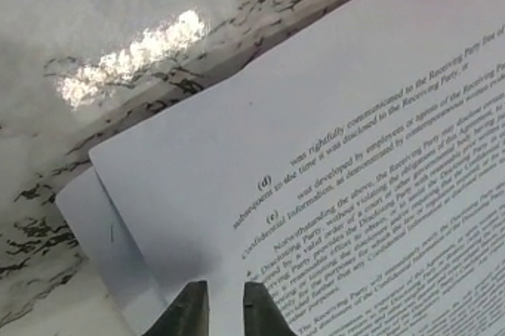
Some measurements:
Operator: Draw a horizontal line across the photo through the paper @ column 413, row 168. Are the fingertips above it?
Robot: No.
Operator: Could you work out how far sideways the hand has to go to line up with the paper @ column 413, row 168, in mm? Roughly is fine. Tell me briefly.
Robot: 64 millimeters to the right or so.
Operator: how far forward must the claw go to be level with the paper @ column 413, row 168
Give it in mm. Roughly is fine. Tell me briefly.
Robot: 63 millimeters in the pointing direction.
